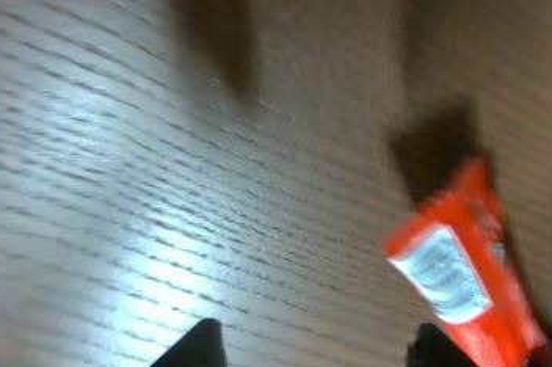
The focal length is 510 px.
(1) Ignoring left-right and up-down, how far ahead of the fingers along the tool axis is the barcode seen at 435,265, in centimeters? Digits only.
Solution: 3.3
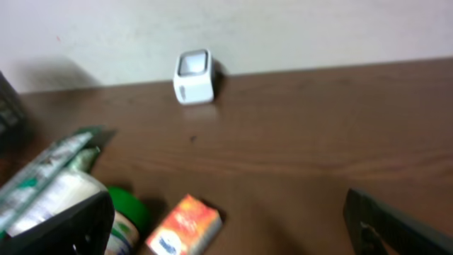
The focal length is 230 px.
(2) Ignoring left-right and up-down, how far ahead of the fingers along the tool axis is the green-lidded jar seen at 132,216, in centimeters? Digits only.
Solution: 12.3
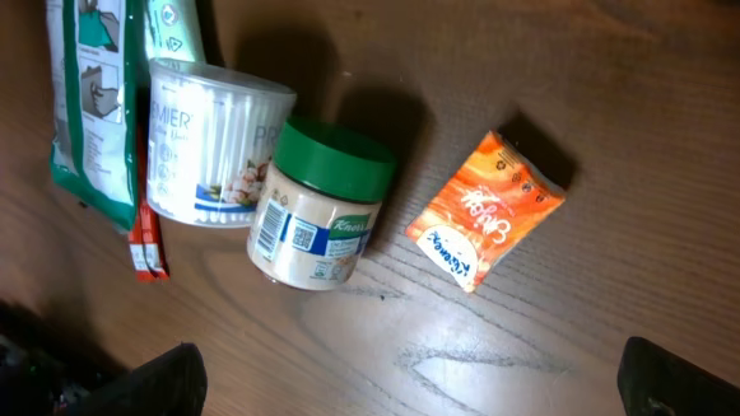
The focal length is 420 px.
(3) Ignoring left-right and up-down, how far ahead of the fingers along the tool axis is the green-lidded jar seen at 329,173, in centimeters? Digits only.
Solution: 12.5
